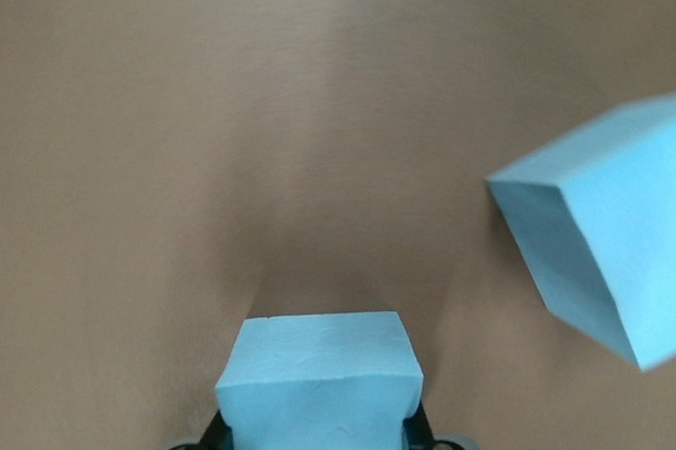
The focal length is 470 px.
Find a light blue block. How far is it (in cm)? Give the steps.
Location: (318, 391)
Opposite edges: (226, 419), (403, 419)
Size in pixels = 403 - 226 = 177 px
Real size ≈ 5.0 cm
Distance = focal length · real size / size in pixels = 470 · 5.0 / 177 = 13.3 cm
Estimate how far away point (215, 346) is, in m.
0.184
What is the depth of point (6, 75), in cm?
16.5
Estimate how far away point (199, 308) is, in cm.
18.1
